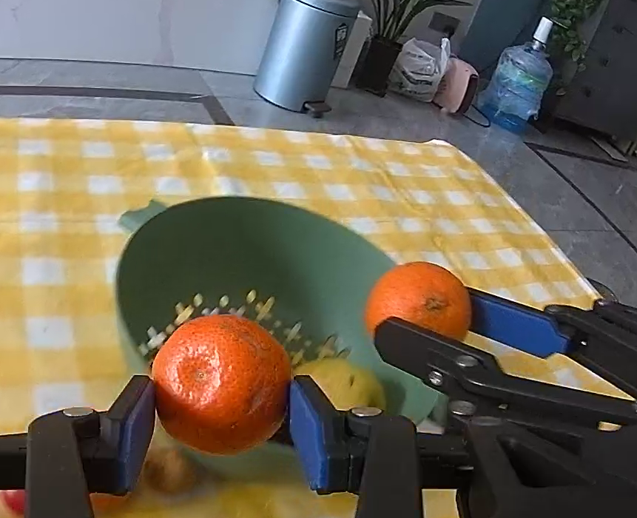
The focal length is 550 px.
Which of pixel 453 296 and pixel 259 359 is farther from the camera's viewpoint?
pixel 453 296

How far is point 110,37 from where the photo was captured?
153.4cm

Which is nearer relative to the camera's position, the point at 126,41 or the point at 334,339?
the point at 334,339

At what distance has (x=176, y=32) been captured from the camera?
1632mm

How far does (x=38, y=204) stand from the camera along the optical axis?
1.334ft

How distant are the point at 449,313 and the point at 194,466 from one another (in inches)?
6.24

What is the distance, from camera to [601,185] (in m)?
2.582

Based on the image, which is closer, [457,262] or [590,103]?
[457,262]

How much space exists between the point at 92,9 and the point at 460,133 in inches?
59.31

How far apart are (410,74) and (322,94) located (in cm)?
63.2

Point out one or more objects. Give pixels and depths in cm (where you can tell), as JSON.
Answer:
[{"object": "kiwi", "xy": [174, 471], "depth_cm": 26.3}, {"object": "small red tomato", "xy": [15, 501]}, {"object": "green colander bowl", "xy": [218, 246], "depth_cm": 37.0}]

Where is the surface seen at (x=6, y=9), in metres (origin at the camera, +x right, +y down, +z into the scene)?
(-0.883, -0.741, 1.306)

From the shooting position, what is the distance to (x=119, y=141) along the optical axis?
1.697ft

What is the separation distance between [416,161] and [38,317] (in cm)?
54.3

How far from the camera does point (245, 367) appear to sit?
0.452ft

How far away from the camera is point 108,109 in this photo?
1379 millimetres

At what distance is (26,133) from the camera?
0.470m

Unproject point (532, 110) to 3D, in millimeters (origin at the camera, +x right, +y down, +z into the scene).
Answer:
(1072, -715, 2516)
